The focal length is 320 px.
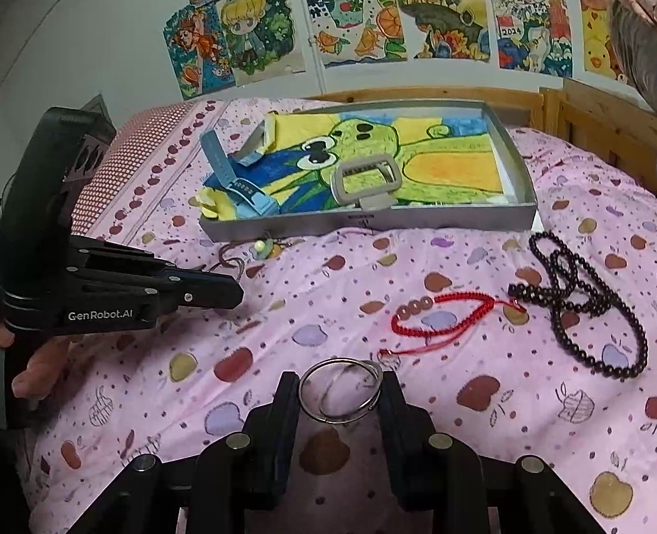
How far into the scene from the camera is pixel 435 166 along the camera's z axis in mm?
347

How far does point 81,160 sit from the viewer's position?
0.12 metres

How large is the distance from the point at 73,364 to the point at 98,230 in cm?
20.8

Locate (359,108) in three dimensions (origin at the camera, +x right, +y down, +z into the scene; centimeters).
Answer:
(4.6, -24.4, 44.0)

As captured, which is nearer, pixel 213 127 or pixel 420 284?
pixel 420 284

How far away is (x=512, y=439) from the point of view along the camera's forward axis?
8.8cm

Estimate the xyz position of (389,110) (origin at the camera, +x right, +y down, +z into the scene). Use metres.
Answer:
(0.091, -0.239, 0.431)

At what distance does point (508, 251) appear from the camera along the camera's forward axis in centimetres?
21.1

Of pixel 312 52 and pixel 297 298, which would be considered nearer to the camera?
pixel 297 298

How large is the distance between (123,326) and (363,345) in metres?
0.12

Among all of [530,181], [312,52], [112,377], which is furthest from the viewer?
[312,52]

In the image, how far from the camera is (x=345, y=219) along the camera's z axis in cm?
28.8

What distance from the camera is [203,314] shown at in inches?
7.89

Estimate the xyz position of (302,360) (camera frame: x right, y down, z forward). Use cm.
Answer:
(-1.2, 4.3, 14.2)

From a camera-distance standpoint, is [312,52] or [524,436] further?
[312,52]

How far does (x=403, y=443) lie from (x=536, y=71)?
109.2 cm

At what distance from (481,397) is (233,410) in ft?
0.34

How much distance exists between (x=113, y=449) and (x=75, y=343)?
13.9 centimetres

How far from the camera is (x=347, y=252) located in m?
0.26

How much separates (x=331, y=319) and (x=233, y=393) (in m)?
0.07

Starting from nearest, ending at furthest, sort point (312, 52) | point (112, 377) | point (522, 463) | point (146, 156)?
point (522, 463) < point (112, 377) < point (146, 156) < point (312, 52)

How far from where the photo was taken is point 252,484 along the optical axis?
0.06 metres

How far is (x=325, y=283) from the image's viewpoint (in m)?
0.22
